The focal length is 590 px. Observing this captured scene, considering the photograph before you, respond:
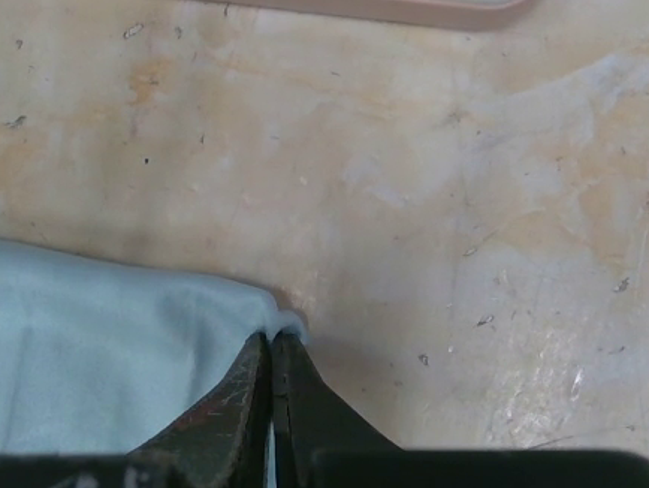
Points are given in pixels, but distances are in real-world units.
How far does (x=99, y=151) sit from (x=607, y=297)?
0.450ft

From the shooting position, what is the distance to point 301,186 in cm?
15.4

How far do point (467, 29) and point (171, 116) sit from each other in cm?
8.0

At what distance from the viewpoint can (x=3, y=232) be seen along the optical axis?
6.38 inches

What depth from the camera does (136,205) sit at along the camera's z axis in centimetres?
15.8

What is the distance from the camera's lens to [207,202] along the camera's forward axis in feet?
0.51

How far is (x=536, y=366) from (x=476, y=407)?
18 mm

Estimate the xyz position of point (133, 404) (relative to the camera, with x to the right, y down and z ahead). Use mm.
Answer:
(-51, 43, 151)

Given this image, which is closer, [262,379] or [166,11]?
[262,379]

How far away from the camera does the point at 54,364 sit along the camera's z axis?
15.5 cm

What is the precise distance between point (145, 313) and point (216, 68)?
2.68 inches

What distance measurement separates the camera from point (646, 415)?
0.14 metres

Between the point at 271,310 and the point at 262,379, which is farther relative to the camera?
the point at 271,310

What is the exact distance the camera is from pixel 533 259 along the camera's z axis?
0.15m

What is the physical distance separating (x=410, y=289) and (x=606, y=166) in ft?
0.18

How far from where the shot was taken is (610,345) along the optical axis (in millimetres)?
143

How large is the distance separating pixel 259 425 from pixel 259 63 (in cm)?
10.2

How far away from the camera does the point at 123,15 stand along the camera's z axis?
162mm

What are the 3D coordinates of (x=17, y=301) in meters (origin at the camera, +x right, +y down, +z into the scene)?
(-0.085, 0.016, 0.156)

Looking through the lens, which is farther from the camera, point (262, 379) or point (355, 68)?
point (355, 68)

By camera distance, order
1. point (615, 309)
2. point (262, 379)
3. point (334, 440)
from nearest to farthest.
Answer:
point (334, 440) → point (262, 379) → point (615, 309)

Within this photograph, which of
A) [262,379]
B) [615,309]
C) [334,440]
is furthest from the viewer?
[615,309]

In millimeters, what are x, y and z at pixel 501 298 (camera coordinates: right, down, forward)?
(43, 14, 147)
